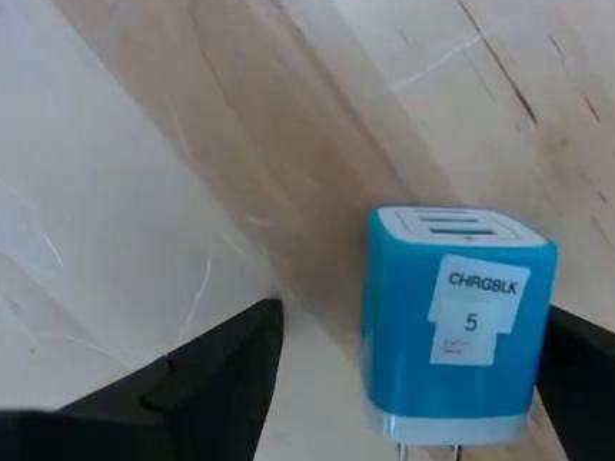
Q1. How far does the blue charger block sit from the gripper fingertips (cm)? No need to be exact.
A1. 4

